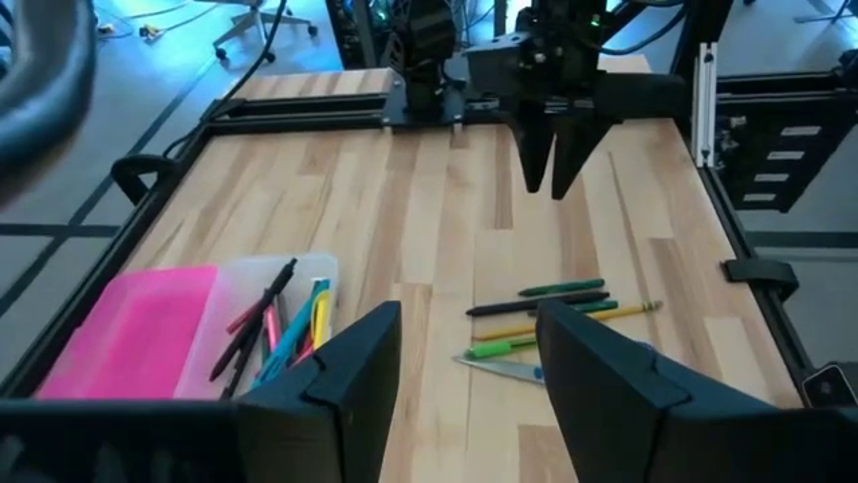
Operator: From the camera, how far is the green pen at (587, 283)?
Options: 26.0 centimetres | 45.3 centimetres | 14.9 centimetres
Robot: 45.3 centimetres
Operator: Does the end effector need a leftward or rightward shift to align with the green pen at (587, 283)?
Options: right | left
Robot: right
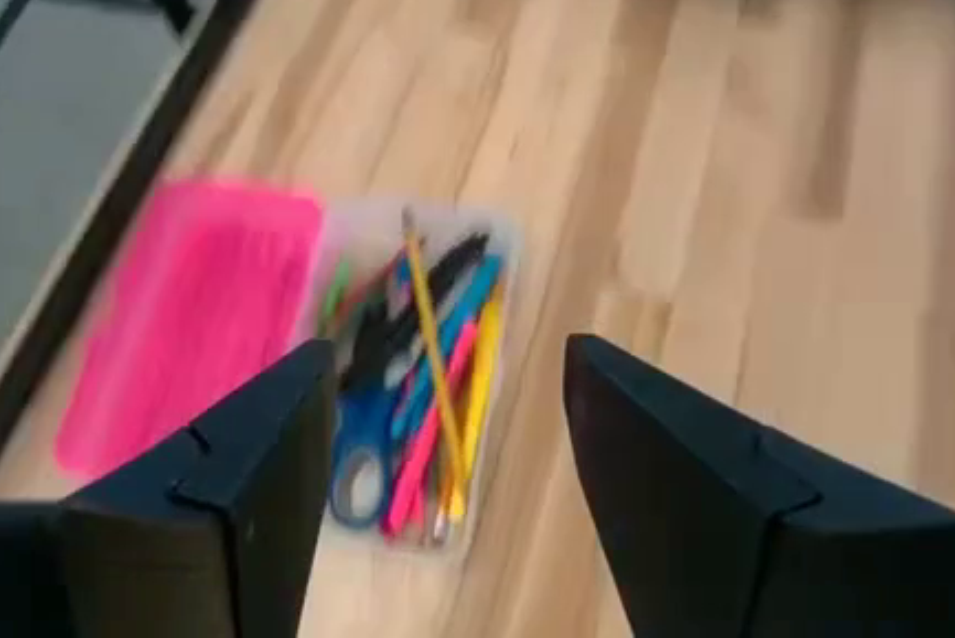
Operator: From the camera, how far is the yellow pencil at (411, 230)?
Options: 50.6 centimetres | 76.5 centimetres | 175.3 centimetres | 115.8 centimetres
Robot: 50.6 centimetres
